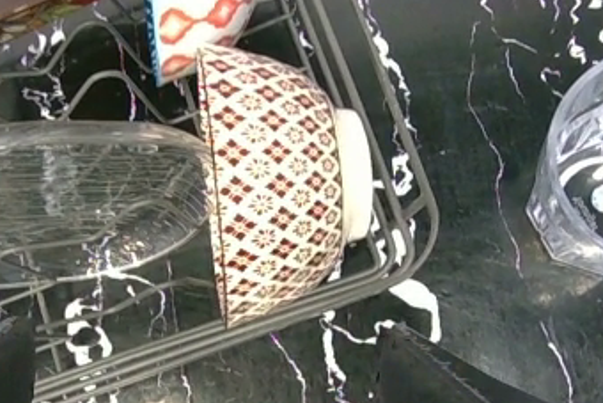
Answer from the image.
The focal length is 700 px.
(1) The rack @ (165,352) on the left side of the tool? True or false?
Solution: true
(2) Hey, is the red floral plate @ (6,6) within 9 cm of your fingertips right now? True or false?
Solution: false
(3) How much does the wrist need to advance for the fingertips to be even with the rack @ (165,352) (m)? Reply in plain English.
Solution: The along-axis distance from the fingertips to the rack @ (165,352) works out to 0.115 m.
